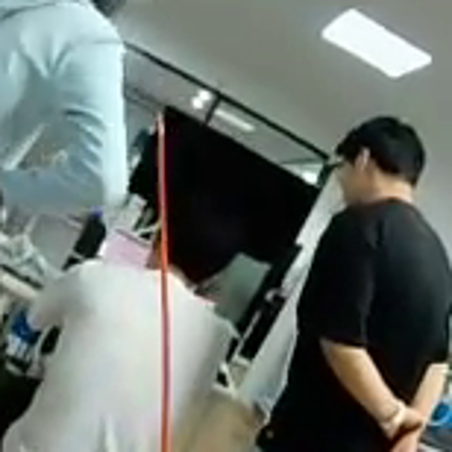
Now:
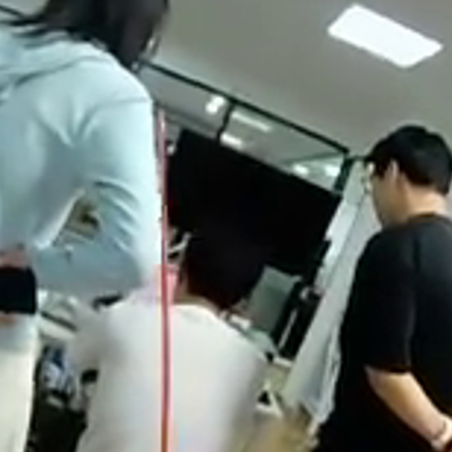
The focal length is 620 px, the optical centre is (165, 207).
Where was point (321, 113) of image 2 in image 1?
[306, 116]
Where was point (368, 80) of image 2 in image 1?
[357, 87]
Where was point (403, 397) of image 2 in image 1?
[356, 373]
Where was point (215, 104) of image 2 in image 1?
[201, 98]
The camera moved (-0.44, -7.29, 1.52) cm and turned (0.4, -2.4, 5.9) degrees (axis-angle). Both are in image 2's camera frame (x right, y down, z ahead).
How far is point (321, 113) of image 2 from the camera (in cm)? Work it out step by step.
In image 1: (306, 116)
Lens distortion: too large to triangulate
Estimated depth ≈ 567.8 cm
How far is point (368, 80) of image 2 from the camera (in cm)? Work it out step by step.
In image 1: (357, 87)
Lens distortion: too large to triangulate
Estimated depth ≈ 427.7 cm
